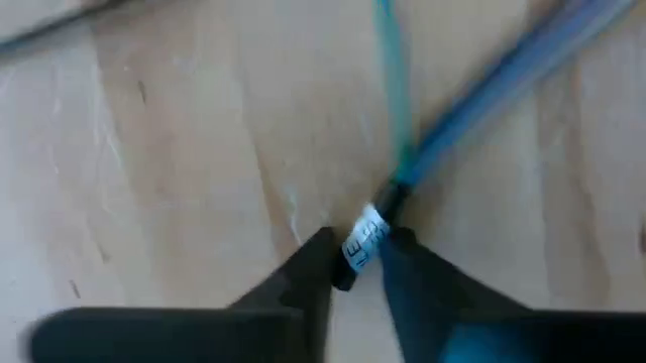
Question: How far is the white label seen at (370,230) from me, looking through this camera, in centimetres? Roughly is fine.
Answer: 9 centimetres

